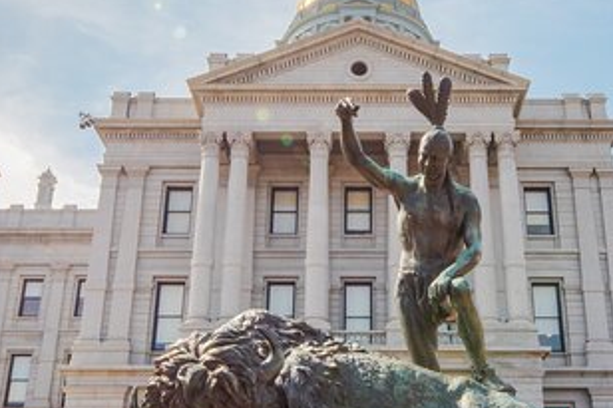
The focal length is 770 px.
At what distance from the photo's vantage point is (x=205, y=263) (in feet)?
91.4

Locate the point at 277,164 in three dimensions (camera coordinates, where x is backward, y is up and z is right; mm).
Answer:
(-31376, 1622, -1134)

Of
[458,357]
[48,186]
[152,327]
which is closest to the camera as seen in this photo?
[458,357]

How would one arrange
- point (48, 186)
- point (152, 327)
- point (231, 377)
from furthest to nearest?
point (48, 186) > point (152, 327) > point (231, 377)

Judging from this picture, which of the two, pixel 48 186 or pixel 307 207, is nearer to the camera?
pixel 307 207

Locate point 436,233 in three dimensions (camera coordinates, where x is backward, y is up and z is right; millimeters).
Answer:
(-5955, -232, 1024)

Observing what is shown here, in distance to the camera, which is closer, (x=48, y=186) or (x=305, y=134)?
(x=305, y=134)

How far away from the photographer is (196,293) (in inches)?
1069

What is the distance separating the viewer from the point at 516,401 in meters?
4.36

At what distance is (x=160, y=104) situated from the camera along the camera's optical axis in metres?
33.1

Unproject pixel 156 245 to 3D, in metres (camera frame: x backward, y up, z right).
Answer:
(-30.54, -1.63, -5.84)

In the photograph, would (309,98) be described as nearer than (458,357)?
No

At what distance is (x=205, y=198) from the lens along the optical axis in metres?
29.1

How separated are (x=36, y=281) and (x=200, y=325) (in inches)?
687

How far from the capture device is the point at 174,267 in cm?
2997

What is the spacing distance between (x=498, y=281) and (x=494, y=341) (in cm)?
291

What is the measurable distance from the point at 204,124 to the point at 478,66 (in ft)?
36.2

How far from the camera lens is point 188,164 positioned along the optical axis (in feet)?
104

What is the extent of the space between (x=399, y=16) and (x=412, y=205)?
53257 mm

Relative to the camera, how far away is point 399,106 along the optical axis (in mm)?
29630

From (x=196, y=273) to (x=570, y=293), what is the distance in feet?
46.5

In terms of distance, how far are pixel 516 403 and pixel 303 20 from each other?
188 ft

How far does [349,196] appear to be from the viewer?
3116 cm
